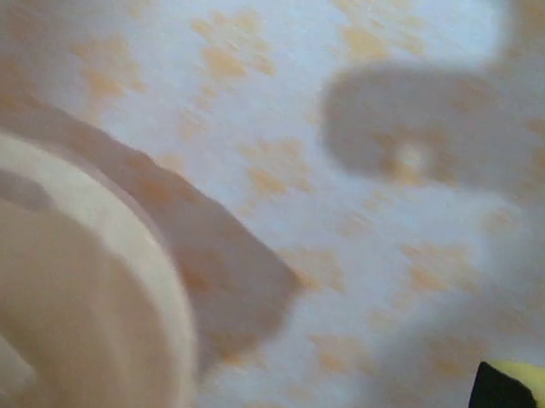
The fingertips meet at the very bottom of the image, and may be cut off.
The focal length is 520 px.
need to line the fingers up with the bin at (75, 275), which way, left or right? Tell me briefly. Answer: The bin at (75, 275) lies to the gripper's left.
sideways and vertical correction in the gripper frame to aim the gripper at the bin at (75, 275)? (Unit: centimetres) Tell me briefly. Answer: It's 10.3 centimetres to the left and 14.9 centimetres down.
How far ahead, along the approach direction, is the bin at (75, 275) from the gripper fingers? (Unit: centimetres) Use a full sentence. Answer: Depth-wise, along the approach, the bin at (75, 275) lies in front of the fingers by 25.1 centimetres.
